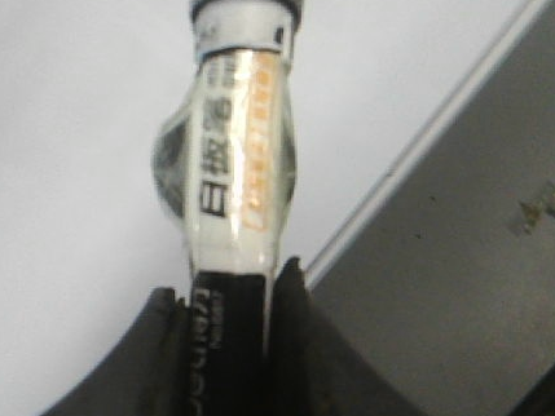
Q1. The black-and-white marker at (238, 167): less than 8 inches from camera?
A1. Yes.

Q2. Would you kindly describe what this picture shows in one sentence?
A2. A slightly blurry close-up shows a black-and-white marker with black and orange Chinese lettering between dark gripper fingers, above a white surface with a grey area to the right.

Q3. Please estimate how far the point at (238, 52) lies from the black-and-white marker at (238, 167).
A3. 0.8 inches.

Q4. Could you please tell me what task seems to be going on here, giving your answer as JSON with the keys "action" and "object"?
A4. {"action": "holding or moving", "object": "whiteboard marker"}

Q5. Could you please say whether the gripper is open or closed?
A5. The gripper appears to be closed around a marker.

